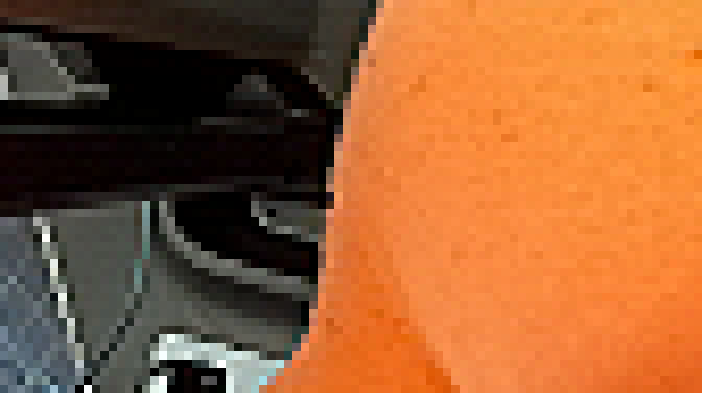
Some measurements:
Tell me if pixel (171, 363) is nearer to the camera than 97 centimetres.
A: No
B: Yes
B
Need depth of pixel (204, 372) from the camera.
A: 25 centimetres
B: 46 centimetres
B
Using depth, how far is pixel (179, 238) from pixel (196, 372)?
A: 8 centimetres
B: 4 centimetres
A
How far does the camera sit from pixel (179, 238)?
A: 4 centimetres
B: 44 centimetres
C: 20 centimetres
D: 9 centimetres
B
